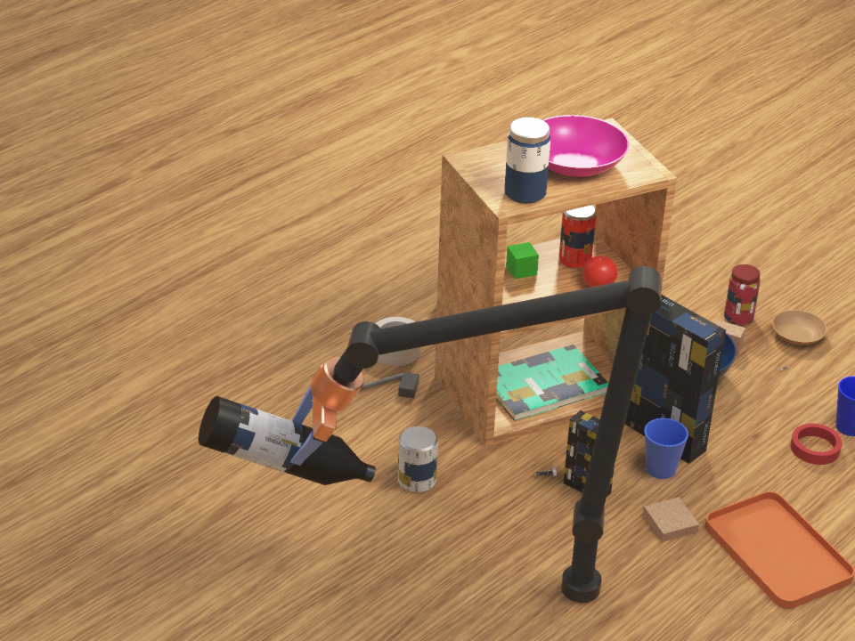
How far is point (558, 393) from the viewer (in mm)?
3350

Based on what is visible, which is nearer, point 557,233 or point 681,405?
point 681,405

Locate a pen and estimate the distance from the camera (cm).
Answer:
[382,381], 341.0 cm

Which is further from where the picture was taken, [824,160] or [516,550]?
[824,160]

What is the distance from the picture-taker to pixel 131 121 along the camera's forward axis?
4.261 meters

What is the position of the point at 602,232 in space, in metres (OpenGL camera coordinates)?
(0.357, 0.179, -3.365)

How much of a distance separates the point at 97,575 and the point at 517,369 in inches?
38.11

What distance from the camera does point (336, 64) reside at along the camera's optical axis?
14.894 ft

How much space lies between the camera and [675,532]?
3058 millimetres

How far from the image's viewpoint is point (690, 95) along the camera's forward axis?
4.447 m

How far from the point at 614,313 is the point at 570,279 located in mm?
188

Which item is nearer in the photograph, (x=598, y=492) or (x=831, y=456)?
(x=598, y=492)

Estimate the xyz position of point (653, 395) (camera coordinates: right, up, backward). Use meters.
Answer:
(0.442, -0.147, -3.232)

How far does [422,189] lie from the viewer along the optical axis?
4.032 metres

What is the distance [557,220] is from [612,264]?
747 mm

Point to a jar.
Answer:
(742, 295)

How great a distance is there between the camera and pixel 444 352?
335.3 cm

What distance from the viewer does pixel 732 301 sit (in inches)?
140.95

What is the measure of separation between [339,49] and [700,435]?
6.148 ft
